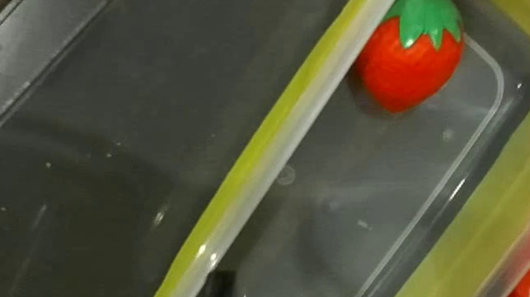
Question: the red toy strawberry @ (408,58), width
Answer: I'd say 0.037 m.

